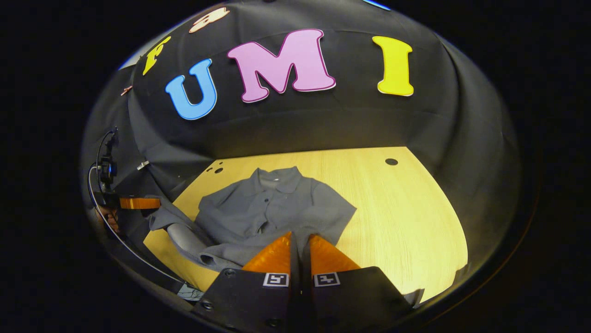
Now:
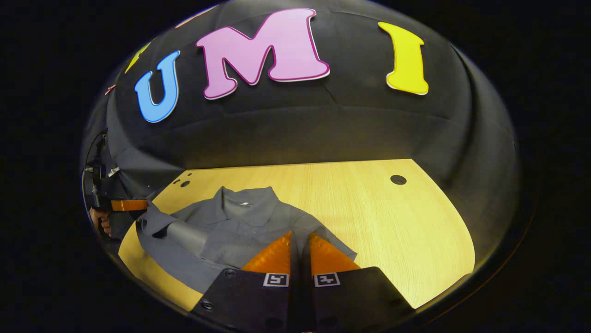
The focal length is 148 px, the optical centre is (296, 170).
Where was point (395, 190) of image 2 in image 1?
[387, 168]
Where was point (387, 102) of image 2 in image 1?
[380, 103]
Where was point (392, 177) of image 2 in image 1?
[387, 160]
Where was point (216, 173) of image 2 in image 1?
[247, 160]
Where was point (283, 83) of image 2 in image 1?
[303, 92]
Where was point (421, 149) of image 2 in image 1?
[413, 139]
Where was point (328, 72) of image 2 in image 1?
[334, 84]
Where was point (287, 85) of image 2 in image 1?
[305, 93]
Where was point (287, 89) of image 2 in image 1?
[306, 96]
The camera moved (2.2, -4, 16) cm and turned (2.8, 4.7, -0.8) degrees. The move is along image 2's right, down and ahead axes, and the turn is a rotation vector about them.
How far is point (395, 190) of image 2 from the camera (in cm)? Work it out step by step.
Same point in image 1: (387, 168)
Lens distortion: too large to triangulate
Depth by eye ≈ 34.2 cm
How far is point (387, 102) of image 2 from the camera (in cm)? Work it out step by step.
Same point in image 1: (380, 103)
Lens distortion: too large to triangulate
Depth by eye ≈ 31.8 cm
